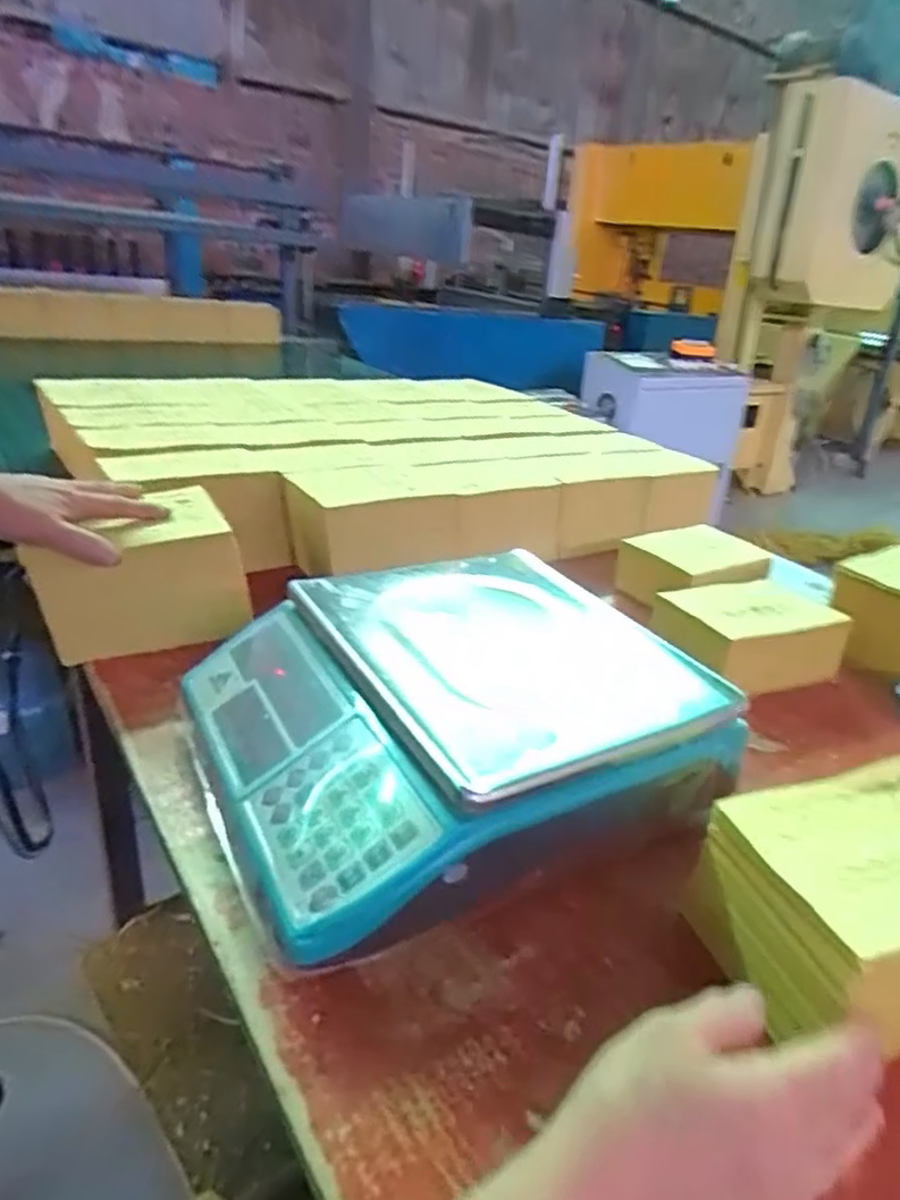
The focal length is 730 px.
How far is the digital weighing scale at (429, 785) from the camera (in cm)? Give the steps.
Endpoints: (239, 894), (741, 691)
True size ~ 41.0 cm
Size in pixels = sqrt((741 - 239)**2 + (894 - 691)**2) = 541 px
Distance = focal length * true size / size in pixels = 730 * 41.0 / 541 = 55.3 cm
